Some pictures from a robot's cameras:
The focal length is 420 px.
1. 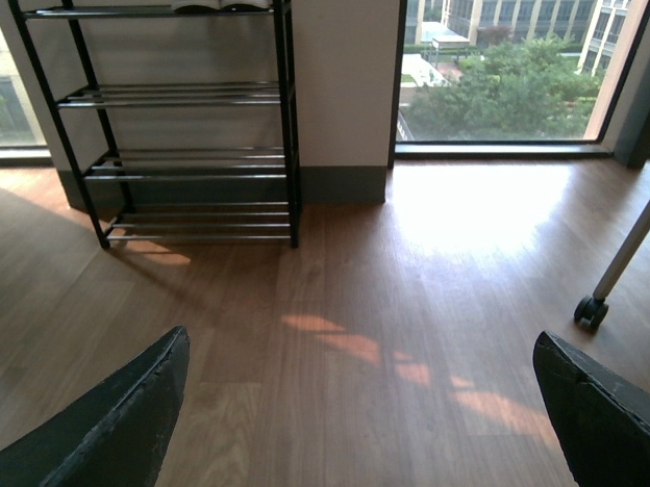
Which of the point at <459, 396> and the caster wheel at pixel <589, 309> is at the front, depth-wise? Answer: That would be the point at <459, 396>.
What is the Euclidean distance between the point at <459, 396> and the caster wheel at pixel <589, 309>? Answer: ~0.351 metres
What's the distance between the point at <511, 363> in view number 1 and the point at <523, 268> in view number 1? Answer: Approximately 0.307 metres.
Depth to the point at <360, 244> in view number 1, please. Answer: Roughly 1.046 metres from the viewpoint.
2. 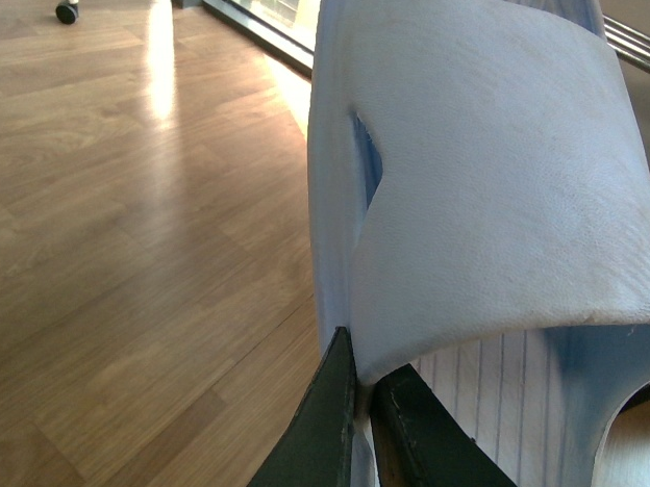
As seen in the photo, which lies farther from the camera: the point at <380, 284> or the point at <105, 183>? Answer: It's the point at <105, 183>.
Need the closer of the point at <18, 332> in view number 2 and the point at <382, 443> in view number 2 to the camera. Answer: The point at <382, 443> in view number 2, I think.
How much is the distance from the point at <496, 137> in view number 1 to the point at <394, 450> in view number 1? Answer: About 1.260 metres, straight-line.
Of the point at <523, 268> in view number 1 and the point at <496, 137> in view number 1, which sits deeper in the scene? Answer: It would be the point at <496, 137> in view number 1.
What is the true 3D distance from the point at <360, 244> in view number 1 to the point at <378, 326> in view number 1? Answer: About 0.291 metres.
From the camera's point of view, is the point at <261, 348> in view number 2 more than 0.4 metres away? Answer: yes
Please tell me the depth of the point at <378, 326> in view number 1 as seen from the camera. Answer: Depth: 0.803 metres.
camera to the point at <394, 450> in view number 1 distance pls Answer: About 0.597 metres from the camera.
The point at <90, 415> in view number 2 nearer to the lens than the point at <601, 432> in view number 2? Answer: no
